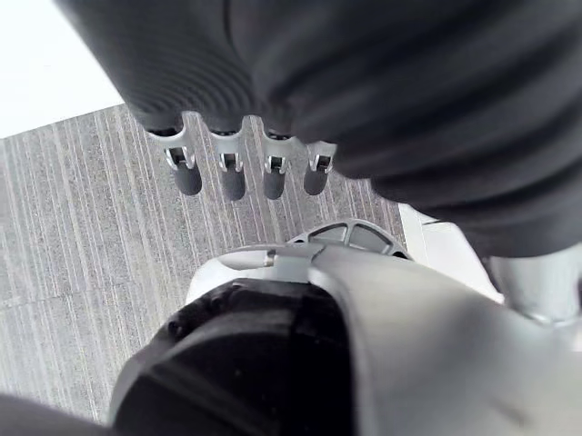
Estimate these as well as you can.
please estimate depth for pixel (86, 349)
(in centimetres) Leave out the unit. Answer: 56.9
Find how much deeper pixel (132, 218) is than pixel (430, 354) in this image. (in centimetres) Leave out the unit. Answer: 51.1
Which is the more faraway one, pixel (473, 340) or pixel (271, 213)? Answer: pixel (271, 213)
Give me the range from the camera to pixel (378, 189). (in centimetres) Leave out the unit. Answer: 8.1
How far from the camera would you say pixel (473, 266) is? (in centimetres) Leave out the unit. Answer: 38.3
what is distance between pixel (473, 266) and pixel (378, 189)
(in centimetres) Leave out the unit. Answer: 37.8
